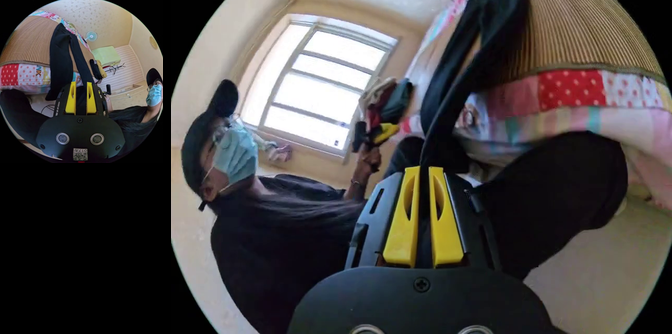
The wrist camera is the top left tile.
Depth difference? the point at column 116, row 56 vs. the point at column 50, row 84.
Just about 1.8m.
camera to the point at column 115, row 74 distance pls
The depth is 2.6m.
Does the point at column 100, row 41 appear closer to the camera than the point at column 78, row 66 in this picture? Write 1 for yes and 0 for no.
0
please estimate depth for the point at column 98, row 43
It's roughly 2.0m from the lens.
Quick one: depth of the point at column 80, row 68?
The point at column 80, row 68 sits about 0.5m away.
